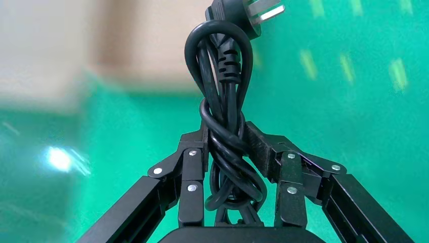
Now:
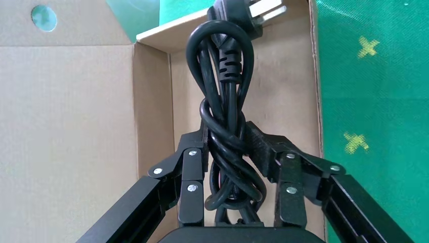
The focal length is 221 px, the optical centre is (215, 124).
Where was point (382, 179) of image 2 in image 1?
[275, 44]
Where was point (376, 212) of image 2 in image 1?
on the gripper
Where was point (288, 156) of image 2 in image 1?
on the gripper
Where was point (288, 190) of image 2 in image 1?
on the gripper
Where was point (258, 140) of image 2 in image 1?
on the gripper
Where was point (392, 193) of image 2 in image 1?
[279, 51]
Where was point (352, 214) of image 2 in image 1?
on the gripper
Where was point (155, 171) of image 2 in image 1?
on the gripper
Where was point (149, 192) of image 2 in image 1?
on the gripper
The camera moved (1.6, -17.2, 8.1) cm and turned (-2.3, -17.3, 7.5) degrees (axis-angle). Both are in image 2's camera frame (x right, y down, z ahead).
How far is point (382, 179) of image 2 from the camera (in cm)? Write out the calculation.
Same point in image 1: (275, 44)
Lens distortion: small
With the camera's turn undone = (275, 44) rotated by (2.3, 17.3, -7.5) degrees = (343, 9)
Parallax in y = 9 - 179 = -170 px
Pixels from centre = 9 - 124 = -115 px
Depth = (focal length * move down - pixels from centre * move ahead) / parallax = (221 * (-17.2) - (-115) * 8.1) / (-170) = (-3801.2 - (-931.5)) / (-170) = -2869.7 / (-170) = 16.9 cm
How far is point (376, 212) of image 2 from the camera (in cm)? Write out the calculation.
Same point in image 1: it moves with the camera, so can't triangulate
Depth by eye ~ 8.5 cm
